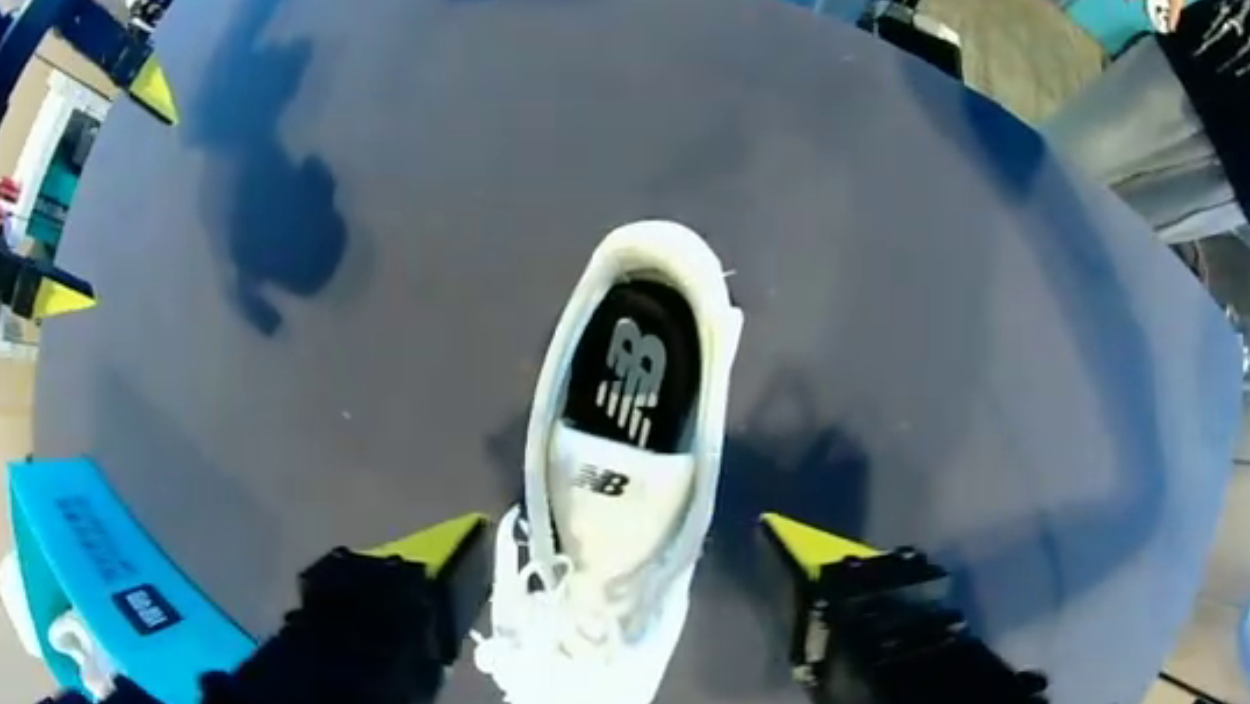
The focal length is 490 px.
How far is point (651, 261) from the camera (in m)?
0.17
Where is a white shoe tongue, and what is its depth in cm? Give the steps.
Location: (616, 496)
Endpoints: (548, 493), (677, 525)
Size in the image = sqrt((677 - 548)**2 + (525 - 493)**2) = 133 px
Physical size ~ 5.2 cm
Distance from the camera = focal length * physical size / size in the image = 490 * 5.2 / 133 = 19.2 cm
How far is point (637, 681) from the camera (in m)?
0.20
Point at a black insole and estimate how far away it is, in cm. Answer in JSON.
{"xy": [637, 356], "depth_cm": 23.7}
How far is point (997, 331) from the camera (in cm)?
27.0
